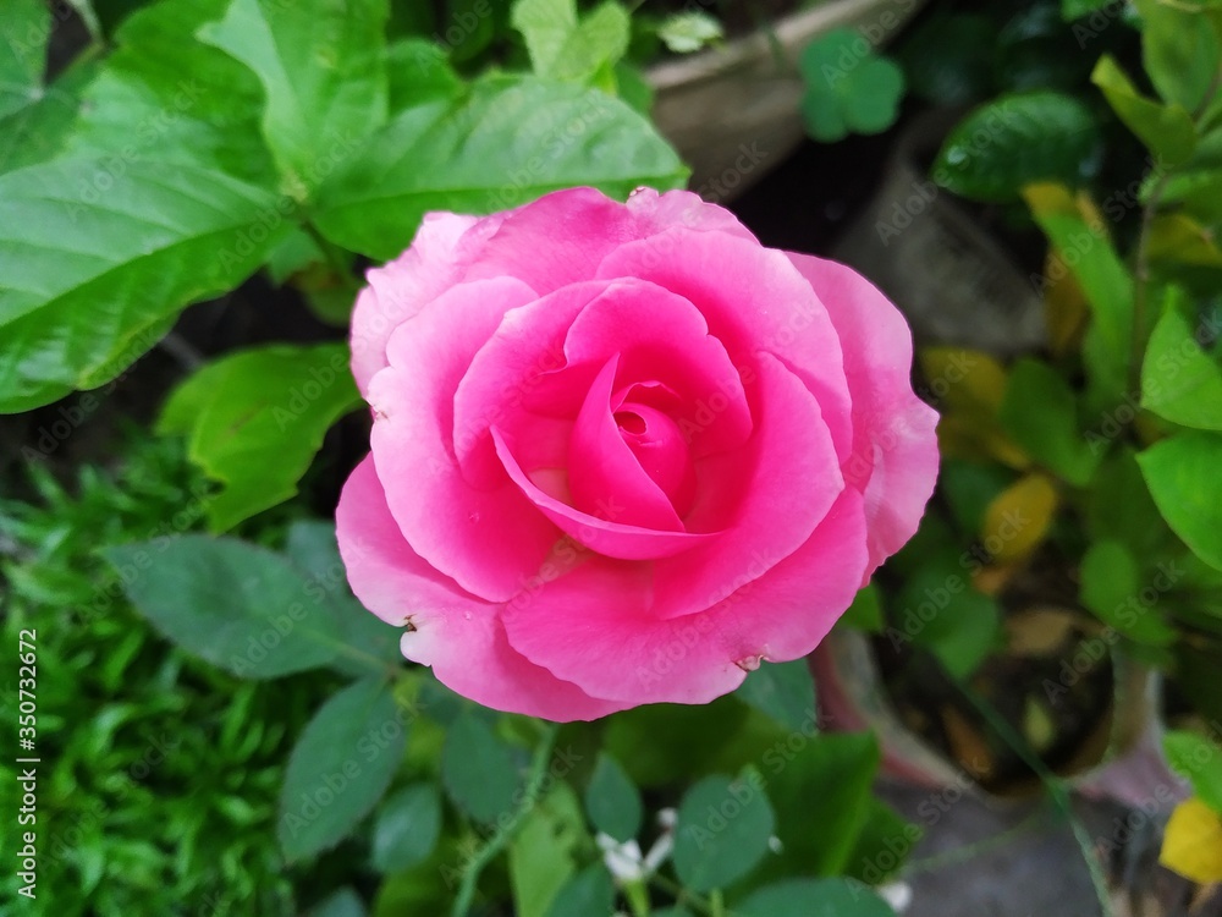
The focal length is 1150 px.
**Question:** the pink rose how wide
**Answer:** 9.1cm

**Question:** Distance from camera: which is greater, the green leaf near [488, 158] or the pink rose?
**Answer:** The green leaf

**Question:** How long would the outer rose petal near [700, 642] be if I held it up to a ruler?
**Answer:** 5.1cm

